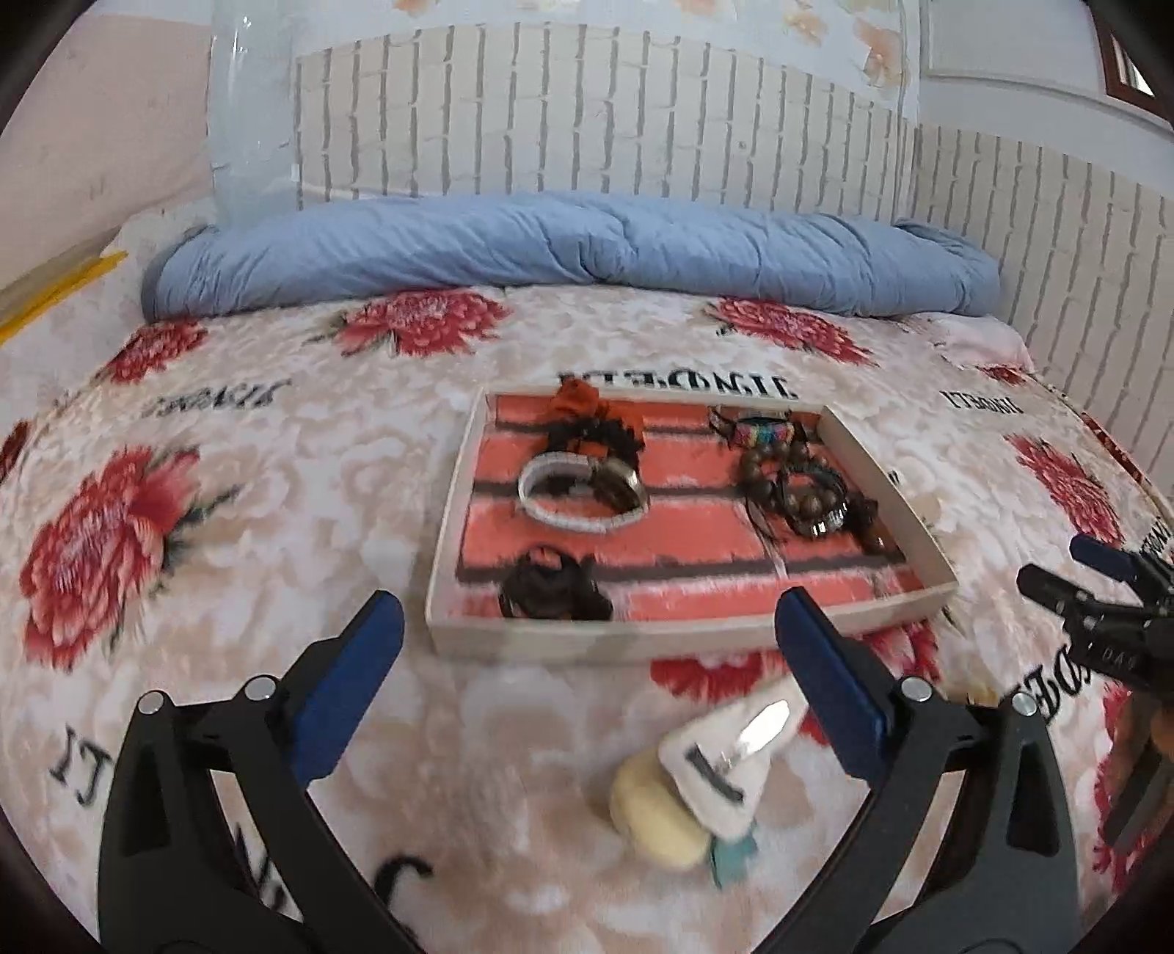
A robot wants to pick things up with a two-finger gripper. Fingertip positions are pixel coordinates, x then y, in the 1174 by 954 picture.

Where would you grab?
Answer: [[511, 500], [652, 513]]

